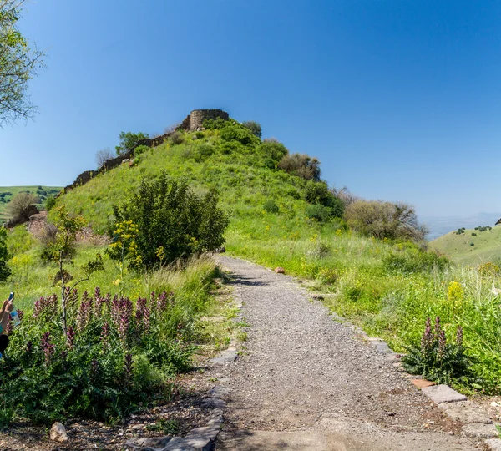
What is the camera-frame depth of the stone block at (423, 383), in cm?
398.9
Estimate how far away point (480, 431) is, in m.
3.007
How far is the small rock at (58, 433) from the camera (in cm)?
262.1
